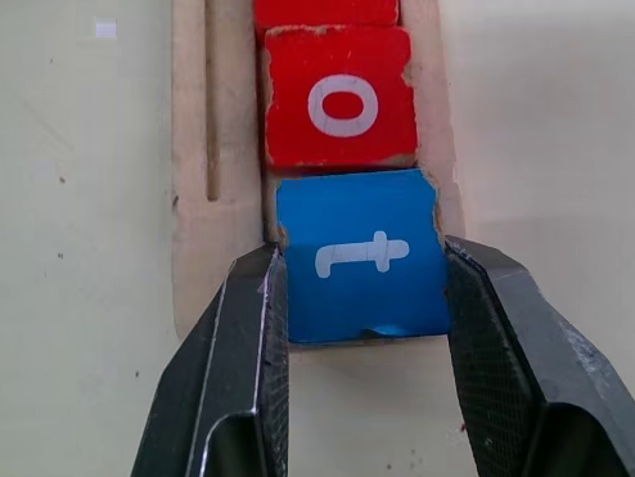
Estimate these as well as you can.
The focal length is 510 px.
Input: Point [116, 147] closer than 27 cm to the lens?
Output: Yep
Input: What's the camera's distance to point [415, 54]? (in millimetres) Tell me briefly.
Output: Point [415, 54] sits 109 mm from the camera.
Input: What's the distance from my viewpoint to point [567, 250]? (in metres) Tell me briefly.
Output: The distance between the lens and point [567, 250] is 0.107 m.
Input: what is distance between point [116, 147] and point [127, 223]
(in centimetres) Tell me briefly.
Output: The 3D distance between point [116, 147] and point [127, 223] comes to 1.7 cm.
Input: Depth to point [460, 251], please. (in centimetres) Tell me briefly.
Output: Point [460, 251] sits 9.0 cm from the camera.
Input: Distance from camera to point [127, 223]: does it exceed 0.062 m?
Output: Yep
